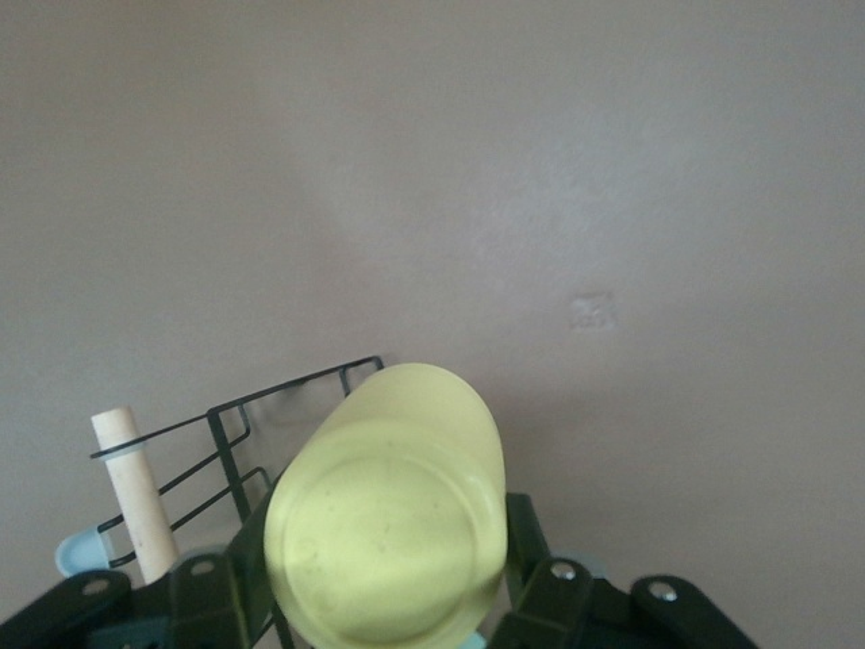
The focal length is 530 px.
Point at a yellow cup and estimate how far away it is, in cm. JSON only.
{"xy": [385, 530], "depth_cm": 11.9}
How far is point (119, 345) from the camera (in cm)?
39.4
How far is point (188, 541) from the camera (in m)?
0.389
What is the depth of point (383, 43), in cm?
35.6
